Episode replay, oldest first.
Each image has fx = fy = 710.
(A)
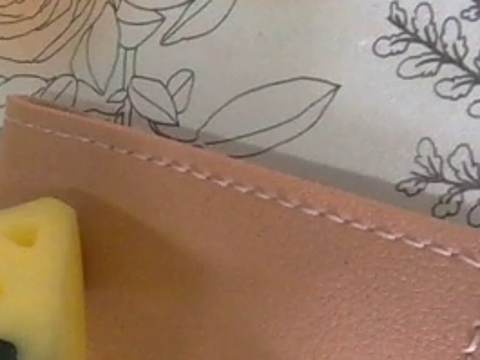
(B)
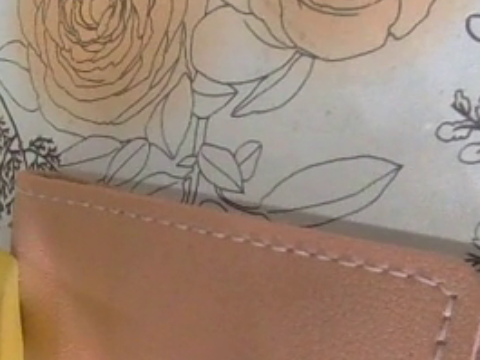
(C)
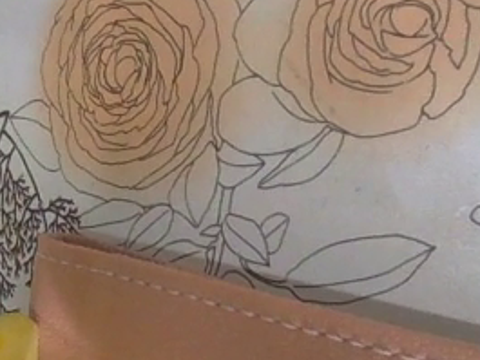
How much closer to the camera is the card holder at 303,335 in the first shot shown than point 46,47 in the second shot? 36 mm.
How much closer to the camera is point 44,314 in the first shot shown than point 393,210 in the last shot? 26 mm.
